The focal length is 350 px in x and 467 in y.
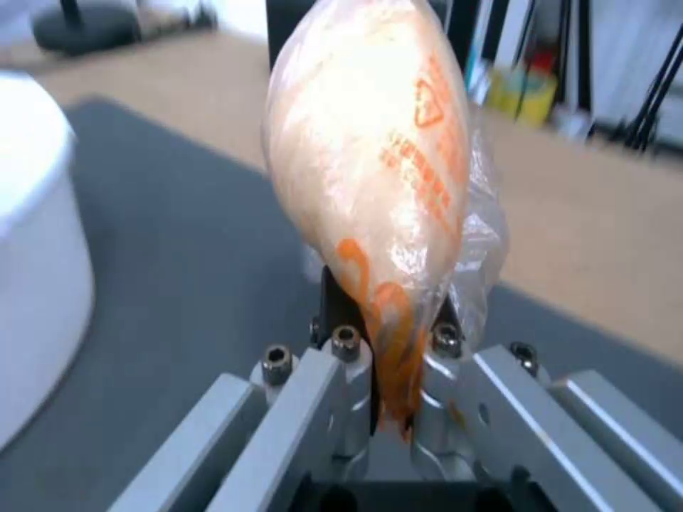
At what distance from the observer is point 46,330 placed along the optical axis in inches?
7.61

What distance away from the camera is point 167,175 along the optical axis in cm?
33.0

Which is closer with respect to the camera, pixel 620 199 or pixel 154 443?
pixel 154 443

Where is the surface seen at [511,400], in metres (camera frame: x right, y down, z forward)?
(0.034, 0.022, 0.070)

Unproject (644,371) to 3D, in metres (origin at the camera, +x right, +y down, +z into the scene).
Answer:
(0.197, 0.058, 0.223)

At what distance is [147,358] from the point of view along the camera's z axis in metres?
0.216

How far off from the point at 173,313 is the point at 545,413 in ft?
0.758

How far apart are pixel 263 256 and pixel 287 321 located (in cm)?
5.4

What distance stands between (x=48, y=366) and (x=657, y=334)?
39.6 cm

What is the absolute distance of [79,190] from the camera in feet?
1.021

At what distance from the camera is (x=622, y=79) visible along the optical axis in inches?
82.29

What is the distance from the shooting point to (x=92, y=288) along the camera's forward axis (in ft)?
0.780

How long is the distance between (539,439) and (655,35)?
2724 mm

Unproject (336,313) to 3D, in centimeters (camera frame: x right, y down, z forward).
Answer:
(-0.2, 1.4, 10.9)

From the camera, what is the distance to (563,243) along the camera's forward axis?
297 millimetres

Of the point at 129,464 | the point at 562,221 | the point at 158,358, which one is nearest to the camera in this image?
the point at 129,464

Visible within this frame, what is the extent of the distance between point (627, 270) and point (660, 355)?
0.214 ft

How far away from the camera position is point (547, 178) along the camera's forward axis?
14.08 inches

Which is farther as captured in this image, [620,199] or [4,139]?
[620,199]

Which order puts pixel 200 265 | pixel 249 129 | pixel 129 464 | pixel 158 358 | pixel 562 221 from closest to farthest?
1. pixel 129 464
2. pixel 158 358
3. pixel 200 265
4. pixel 562 221
5. pixel 249 129

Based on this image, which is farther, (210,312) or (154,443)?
(210,312)

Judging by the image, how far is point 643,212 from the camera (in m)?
0.329

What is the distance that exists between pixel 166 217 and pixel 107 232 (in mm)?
46
